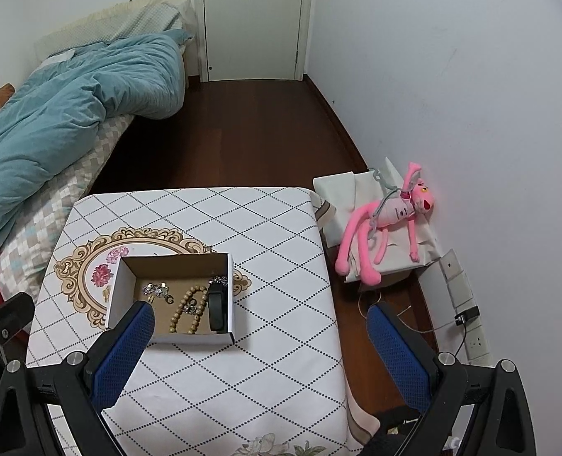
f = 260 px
Question: I'm trying to tell which is farther from the camera, the teal duvet at (54, 114) or the white open cardboard box at (116, 297).
Answer: Between the white open cardboard box at (116, 297) and the teal duvet at (54, 114), the one that lies farther from the camera is the teal duvet.

Question: How far from the camera would you say the black wristband at (216, 309) is?
Answer: The black wristband at (216, 309) appears at a camera distance of 32.6 centimetres.

Question: the power strip at (469, 322) or the diamond-pattern cloth at (261, 363) nearer to camera
Answer: Between the power strip at (469, 322) and the diamond-pattern cloth at (261, 363), the one that comes first in depth is the diamond-pattern cloth.

